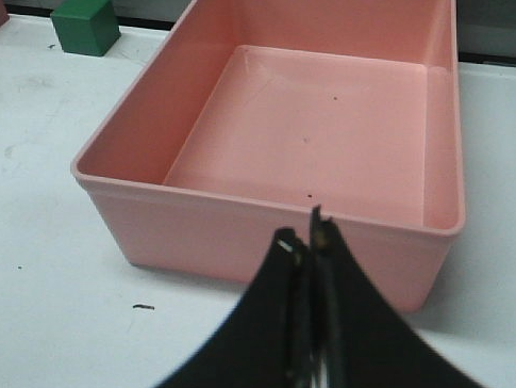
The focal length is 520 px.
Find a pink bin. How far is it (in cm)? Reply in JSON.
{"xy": [299, 87], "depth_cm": 54.2}
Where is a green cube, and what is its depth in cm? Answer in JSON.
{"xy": [84, 20], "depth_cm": 56.5}
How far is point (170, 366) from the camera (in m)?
0.338
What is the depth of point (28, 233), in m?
0.413
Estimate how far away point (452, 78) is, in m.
0.391
